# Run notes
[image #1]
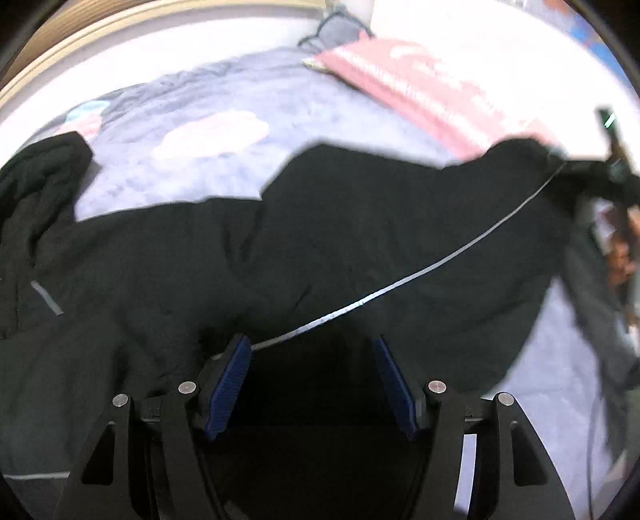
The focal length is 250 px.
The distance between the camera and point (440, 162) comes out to 0.292 metres.
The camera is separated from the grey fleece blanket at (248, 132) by 0.273 metres.
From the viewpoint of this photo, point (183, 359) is 0.106 metres away.
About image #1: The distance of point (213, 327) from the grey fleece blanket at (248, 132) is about 0.262 metres.
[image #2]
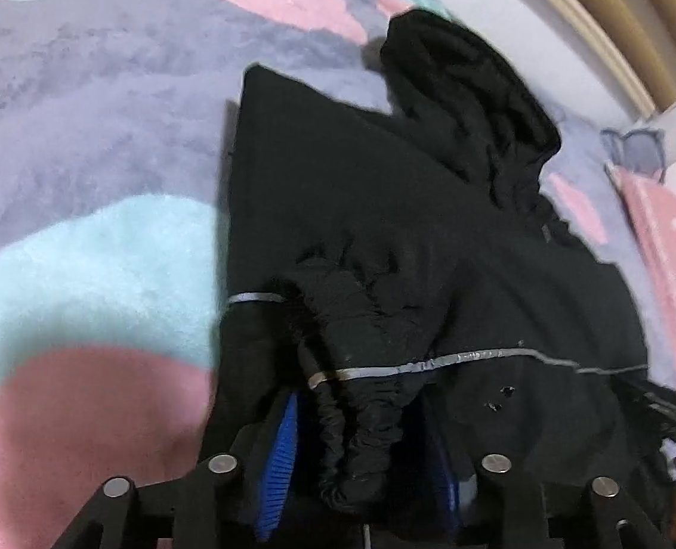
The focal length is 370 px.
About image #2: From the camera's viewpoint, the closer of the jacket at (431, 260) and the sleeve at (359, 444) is the sleeve.
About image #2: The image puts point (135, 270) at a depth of 0.134 metres.
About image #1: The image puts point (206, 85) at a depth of 0.376 metres.
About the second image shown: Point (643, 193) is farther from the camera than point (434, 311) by 0.523 metres.
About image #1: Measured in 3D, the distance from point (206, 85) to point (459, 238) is 0.548 metres.
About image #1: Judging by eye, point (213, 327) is 0.119 metres from the camera.
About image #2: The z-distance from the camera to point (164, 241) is 0.147 metres.
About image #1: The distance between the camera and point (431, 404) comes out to 0.067 metres.
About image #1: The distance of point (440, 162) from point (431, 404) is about 0.331 metres.
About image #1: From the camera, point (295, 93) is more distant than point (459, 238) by 0.188 metres.
